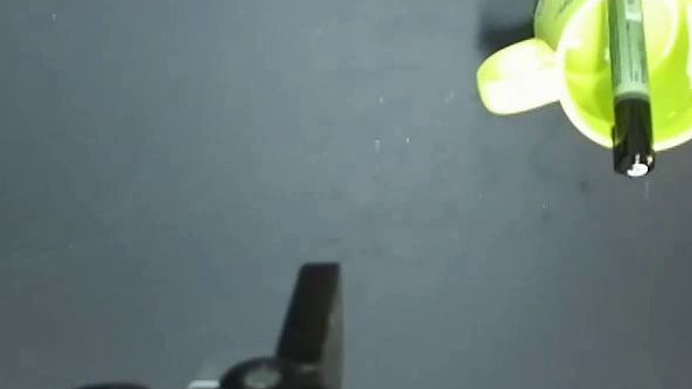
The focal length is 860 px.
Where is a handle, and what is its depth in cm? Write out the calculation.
Position in the image: (518, 78)
Edges: (479, 90), (557, 66)
Apparent span = √((557 - 479)² + (90 - 66)²) = 82 px
Real span ≈ 4.0 cm
Depth = focal length × real span / apparent span = 860 × 4.0 / 82 = 42.0 cm
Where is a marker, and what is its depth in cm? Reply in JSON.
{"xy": [627, 23], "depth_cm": 42.6}
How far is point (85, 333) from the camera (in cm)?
56.7
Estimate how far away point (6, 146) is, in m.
0.514
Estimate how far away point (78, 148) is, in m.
0.515
